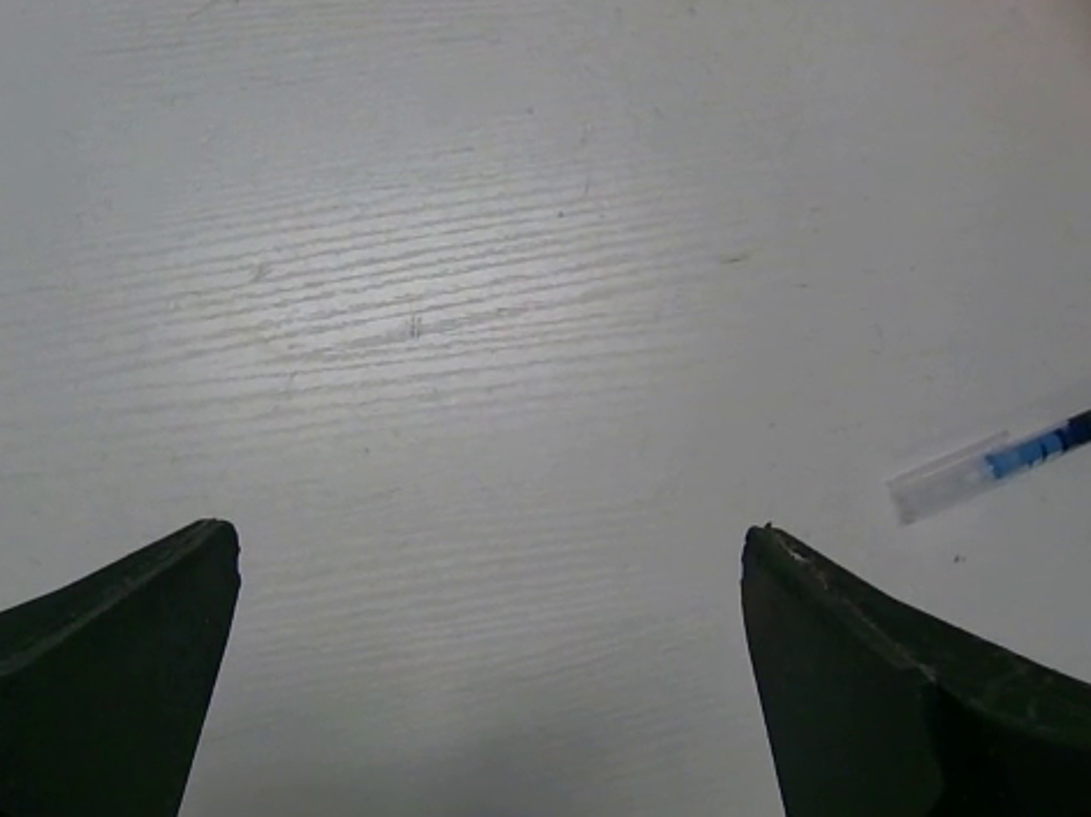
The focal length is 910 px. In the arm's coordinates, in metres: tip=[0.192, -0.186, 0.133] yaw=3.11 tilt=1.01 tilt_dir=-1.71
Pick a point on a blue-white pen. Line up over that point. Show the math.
Blue-white pen: pixel (1080, 433)
Where the gripper would land: (431, 544)
Gap right in the picture: about 0.207 m
Gap up in the picture: about 0.037 m
Picture right, in the arm's axes = (cos(yaw), sin(yaw)) = (cos(3.11), sin(3.11)) = (-1.000, 0.032)
Picture up, in the arm's axes = (-sin(yaw), cos(yaw)) = (-0.032, -1.000)
Move = gap right * picture right + gap up * picture up = 0.207 * (-1.000, 0.032) + 0.037 * (-0.032, -1.000) = (-0.208, -0.030) m
Goal = tip + move = (0.192, -0.186) + (-0.208, -0.030) = (-0.016, -0.216) m
Length of the move = sqrt((-0.208)^2 + (-0.030)^2) = 0.210 m
Lined up already (within 0.02 m)? 0.210 >= 0.02, so no
